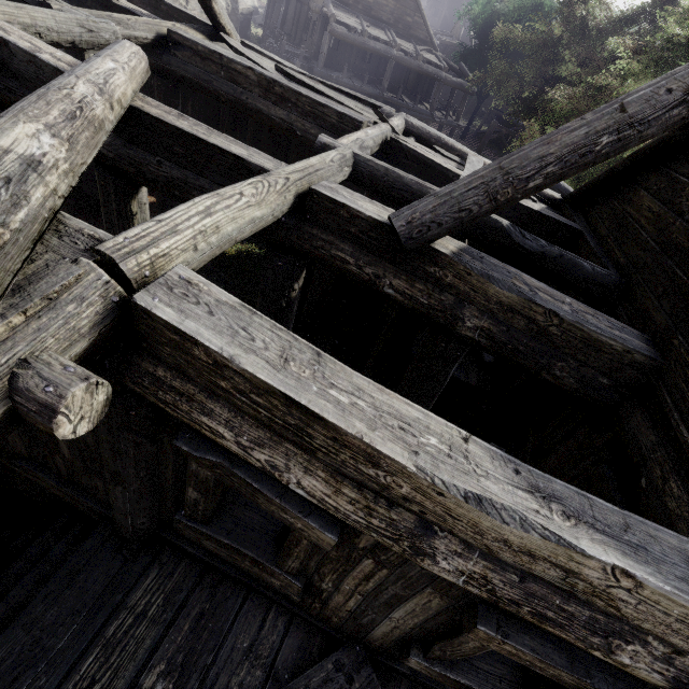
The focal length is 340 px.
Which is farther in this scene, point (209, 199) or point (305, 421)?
point (209, 199)

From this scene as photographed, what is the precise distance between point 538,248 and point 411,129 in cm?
522

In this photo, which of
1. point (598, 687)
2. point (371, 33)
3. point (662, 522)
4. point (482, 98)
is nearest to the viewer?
point (598, 687)

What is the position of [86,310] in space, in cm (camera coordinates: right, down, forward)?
(-131, -17, 176)

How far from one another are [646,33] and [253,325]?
1076 inches

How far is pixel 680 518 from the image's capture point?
271 cm

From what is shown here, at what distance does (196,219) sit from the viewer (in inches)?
92.8

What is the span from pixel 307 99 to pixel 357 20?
21669 mm

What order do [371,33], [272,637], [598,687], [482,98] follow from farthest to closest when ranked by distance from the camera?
[482,98] > [371,33] > [272,637] > [598,687]

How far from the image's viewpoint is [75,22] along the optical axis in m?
5.16

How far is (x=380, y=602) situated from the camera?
289 cm

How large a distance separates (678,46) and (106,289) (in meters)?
18.7

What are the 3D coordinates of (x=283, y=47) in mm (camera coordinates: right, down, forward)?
(-3655, -17824, 20703)

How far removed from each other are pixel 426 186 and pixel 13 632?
6443 millimetres

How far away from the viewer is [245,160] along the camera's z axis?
3.68 metres

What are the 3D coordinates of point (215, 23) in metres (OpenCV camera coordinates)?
(-2.91, -7.27, 7.79)

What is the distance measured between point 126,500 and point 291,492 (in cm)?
168

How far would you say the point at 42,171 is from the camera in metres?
1.76

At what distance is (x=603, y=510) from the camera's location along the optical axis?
6.42 feet

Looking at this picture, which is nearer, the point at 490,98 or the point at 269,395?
the point at 269,395

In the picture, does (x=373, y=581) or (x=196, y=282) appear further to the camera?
(x=373, y=581)

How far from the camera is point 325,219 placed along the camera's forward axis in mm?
3828

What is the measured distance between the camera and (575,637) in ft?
6.50
